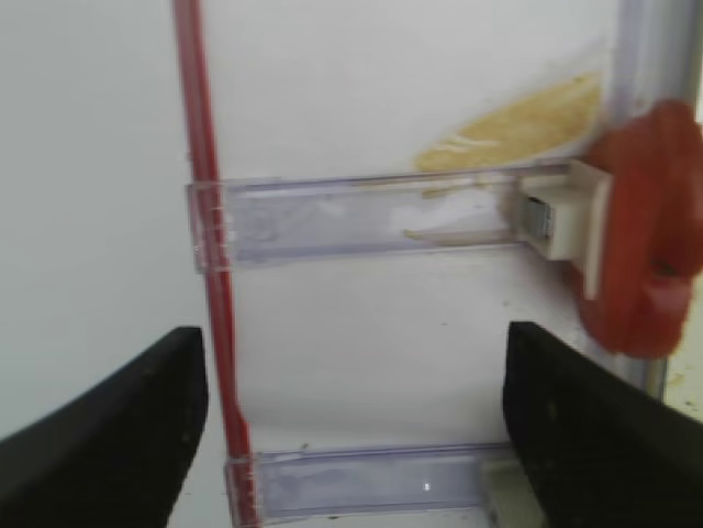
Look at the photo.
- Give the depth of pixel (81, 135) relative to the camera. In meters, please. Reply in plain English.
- The depth of pixel (81, 135) is 0.223 m.
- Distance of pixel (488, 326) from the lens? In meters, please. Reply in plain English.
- Pixel (488, 326) lies at roughly 0.242 m from the camera.
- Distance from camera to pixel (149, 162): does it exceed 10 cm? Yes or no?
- Yes.
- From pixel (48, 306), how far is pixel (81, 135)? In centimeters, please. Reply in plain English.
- The segment joining pixel (48, 306) and pixel (81, 135) has a length of 8.1 cm.
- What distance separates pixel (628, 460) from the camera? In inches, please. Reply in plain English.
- The z-distance from the camera to pixel (628, 460) is 2.8 in.
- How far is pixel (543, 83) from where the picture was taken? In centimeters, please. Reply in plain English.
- In this image, the depth of pixel (543, 83) is roughly 21.1 cm.
